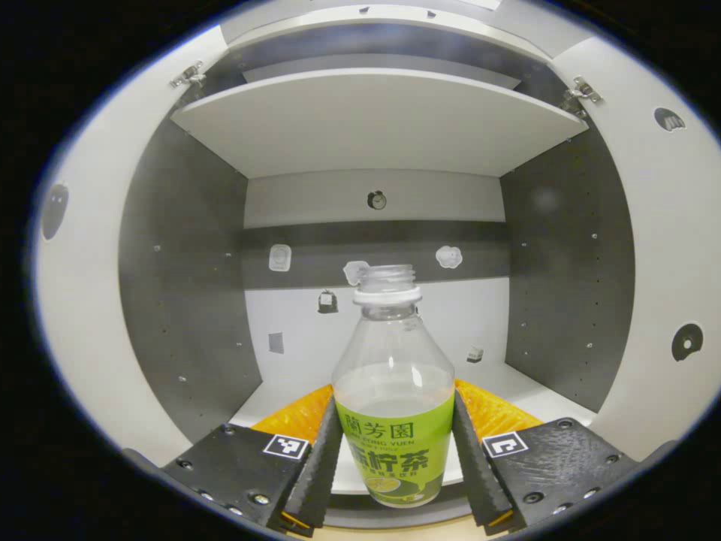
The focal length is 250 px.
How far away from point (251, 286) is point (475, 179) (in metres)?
0.455

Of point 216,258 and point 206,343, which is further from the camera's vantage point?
point 216,258

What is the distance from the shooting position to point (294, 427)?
84 millimetres

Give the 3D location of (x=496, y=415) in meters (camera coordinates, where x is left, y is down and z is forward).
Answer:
(-0.057, 0.075, 0.076)

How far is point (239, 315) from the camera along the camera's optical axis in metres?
0.353

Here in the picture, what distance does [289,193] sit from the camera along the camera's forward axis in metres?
0.376

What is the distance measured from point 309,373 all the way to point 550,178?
21.19 inches

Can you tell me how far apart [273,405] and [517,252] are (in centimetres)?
51.3

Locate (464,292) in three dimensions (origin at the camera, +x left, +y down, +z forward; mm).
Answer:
(-179, 44, 385)

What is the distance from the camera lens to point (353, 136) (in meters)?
0.271

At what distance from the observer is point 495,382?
0.321 meters

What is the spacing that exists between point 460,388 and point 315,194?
0.367m

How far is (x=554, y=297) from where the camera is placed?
261mm

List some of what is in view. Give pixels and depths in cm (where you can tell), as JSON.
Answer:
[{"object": "shelf", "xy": [376, 128], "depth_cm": 25.1}, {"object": "clear bottle", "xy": [393, 391]}]

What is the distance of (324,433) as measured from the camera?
0.266 feet

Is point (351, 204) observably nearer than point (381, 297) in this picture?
No

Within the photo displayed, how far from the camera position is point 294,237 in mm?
378

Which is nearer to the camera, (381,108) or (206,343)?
(381,108)
